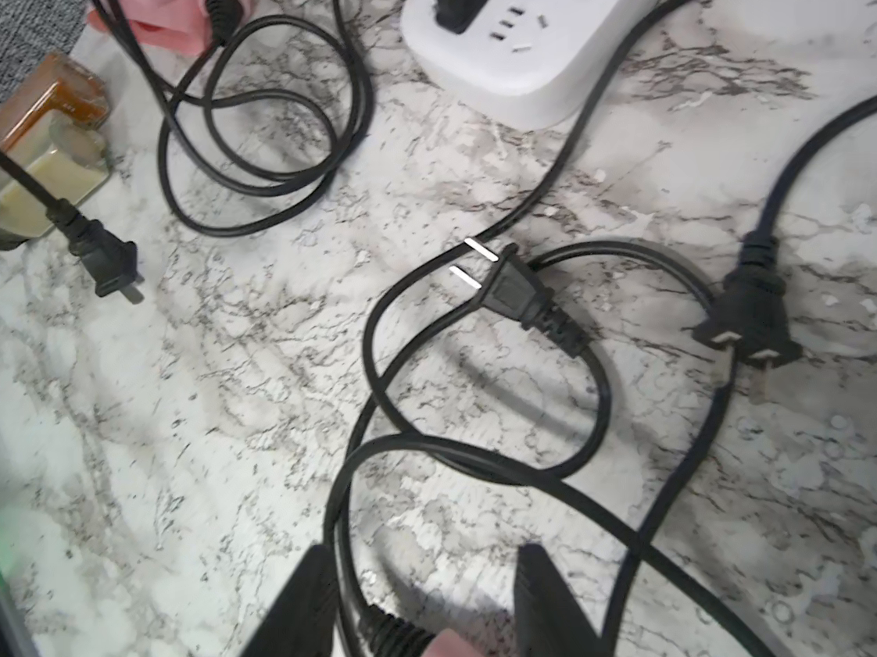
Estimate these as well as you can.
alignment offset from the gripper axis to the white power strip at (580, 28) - right 6.0 centimeters, up 7.8 centimeters
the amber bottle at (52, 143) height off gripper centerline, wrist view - up 0.6 centimeters
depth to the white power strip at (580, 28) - 21.0 centimeters
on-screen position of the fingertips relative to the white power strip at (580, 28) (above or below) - below
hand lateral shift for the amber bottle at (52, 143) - left 25.8 centimeters
